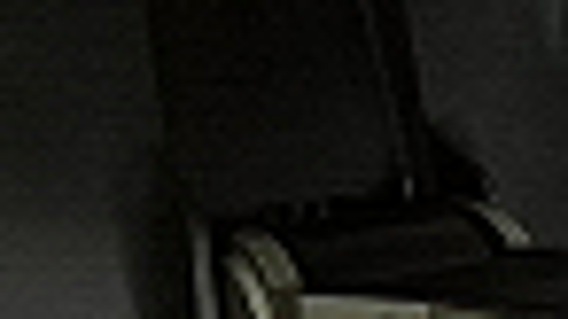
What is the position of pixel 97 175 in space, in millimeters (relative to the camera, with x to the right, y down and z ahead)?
(-107, 9, 401)

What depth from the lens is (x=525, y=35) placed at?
22.21 inches

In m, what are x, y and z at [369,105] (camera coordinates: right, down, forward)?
(0.062, -0.039, 0.527)

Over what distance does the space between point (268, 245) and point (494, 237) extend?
0.133 metres

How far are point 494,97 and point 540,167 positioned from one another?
2.61 inches

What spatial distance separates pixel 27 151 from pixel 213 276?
0.125m

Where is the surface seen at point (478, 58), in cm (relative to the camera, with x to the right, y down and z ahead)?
(14.3, -7.3, 54.1)

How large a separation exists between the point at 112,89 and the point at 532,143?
0.320 m

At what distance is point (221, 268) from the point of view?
1.237 feet

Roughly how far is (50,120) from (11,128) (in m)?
0.021

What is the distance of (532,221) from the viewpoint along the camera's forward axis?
538mm

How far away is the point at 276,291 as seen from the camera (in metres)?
0.346

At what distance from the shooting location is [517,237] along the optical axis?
412 millimetres

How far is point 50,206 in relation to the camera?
1.279 ft

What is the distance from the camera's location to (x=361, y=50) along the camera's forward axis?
1.762 feet

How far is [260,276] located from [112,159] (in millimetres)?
116

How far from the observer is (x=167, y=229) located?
0.400 metres

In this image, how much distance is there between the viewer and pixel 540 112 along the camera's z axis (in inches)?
22.00
